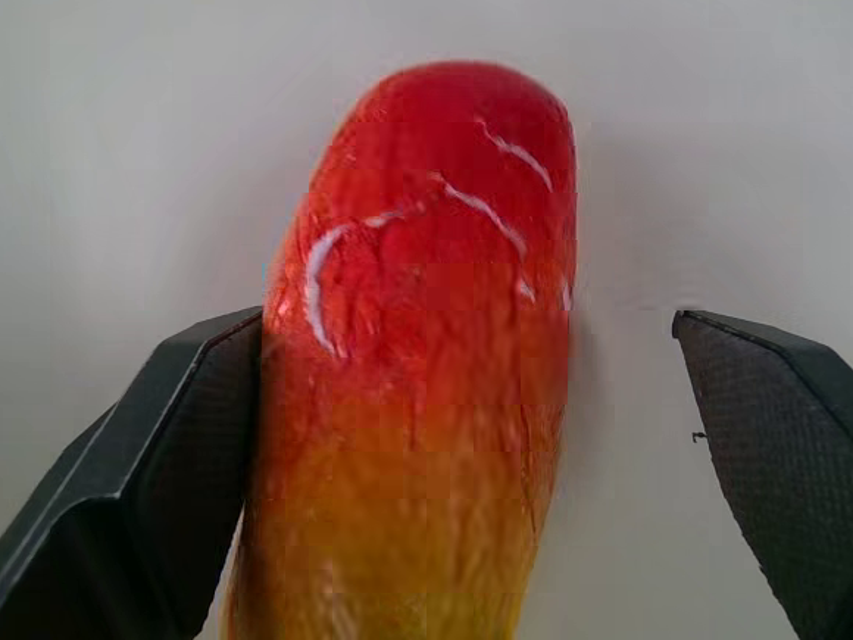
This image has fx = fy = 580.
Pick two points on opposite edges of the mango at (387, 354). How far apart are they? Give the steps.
Actual size ~ 4.4 cm
Endpoints: (264, 339), (567, 378)
Size in the image = sqrt((567 - 264)**2 + (378 - 339)**2) = 305 px
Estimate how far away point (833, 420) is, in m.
0.063
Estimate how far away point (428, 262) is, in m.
0.078
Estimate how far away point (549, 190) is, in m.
0.091
